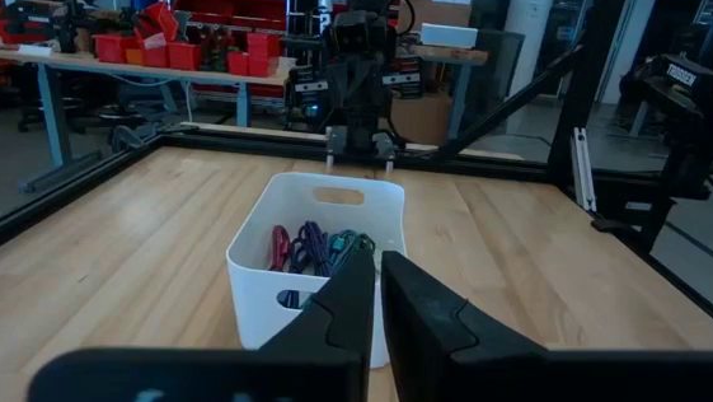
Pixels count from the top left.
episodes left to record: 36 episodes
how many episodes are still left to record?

There are 36 episodes left to record.

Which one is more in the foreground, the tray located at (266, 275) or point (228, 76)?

the tray located at (266, 275)

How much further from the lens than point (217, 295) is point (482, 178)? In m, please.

0.394 metres

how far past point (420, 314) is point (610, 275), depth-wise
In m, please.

0.404 metres

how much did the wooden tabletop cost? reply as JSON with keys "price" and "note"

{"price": null, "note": "can't tell the price from a photo"}

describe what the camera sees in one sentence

A black gripper is over a white bin holding bundled cables on a light wooden table, with another robot arm and a workbench with red bins in the background.

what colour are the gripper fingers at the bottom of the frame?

The gripper fingers are black.

